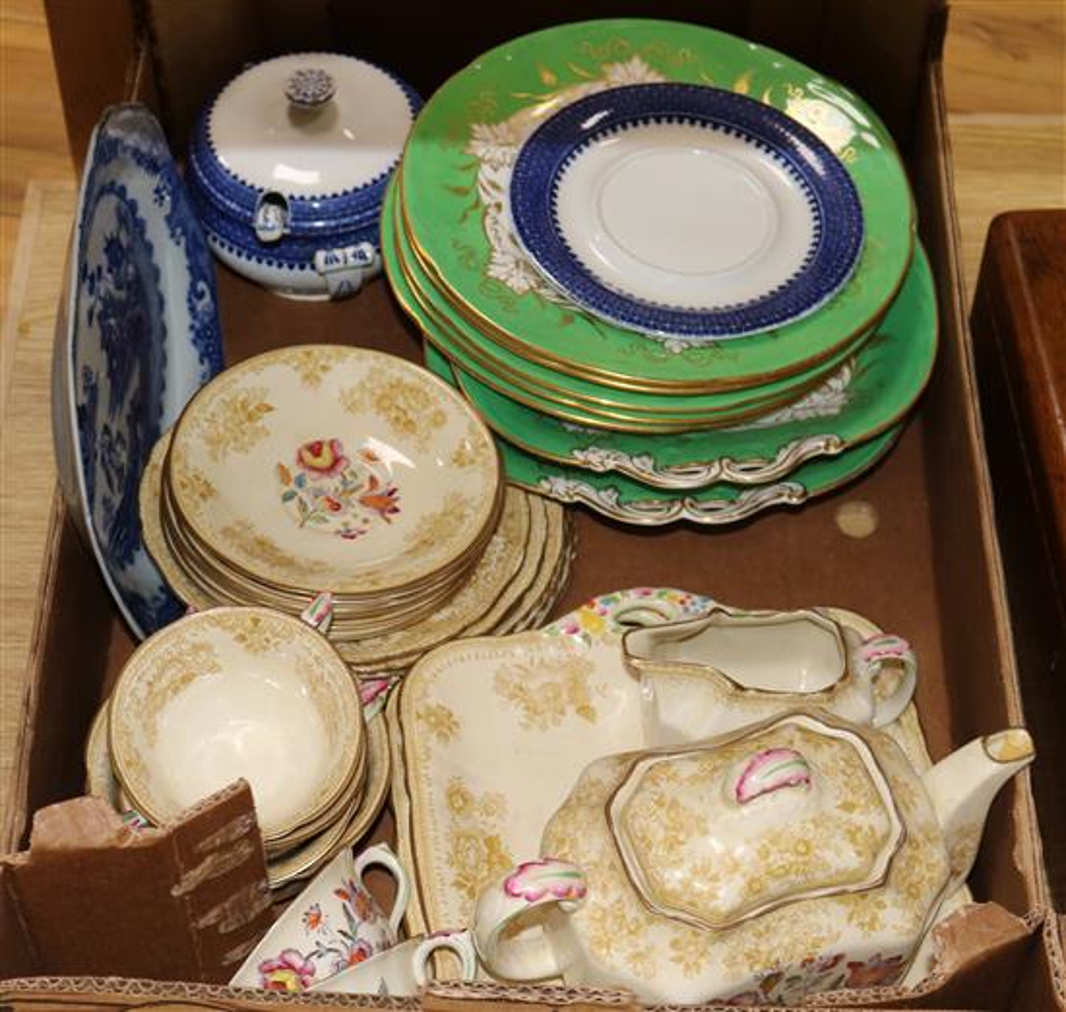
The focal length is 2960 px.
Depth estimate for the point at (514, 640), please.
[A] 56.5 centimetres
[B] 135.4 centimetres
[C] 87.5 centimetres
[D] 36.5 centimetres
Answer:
B
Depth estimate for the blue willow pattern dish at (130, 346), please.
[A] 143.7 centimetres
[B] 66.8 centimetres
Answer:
A
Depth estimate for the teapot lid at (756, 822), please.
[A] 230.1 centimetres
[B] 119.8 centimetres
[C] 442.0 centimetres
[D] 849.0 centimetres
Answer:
B
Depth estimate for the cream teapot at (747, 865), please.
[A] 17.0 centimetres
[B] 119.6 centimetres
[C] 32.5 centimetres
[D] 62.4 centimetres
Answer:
B
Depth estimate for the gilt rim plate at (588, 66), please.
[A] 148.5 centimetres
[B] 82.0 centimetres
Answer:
A
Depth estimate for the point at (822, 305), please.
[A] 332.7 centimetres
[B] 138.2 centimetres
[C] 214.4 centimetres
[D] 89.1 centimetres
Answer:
B
